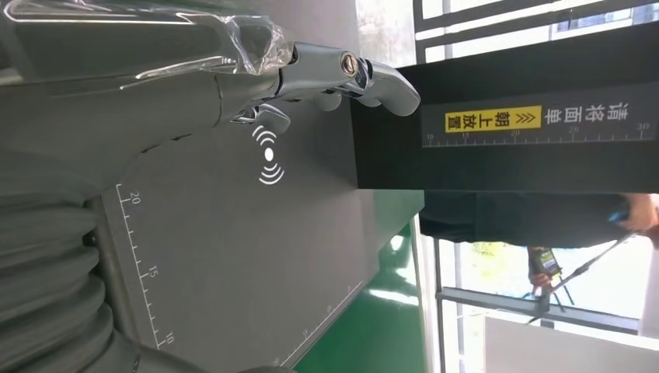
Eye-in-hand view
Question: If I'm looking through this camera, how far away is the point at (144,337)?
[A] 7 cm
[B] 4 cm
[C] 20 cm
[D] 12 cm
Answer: C

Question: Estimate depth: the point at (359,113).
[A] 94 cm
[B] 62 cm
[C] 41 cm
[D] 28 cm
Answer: C

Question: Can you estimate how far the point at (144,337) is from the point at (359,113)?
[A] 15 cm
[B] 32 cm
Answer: B

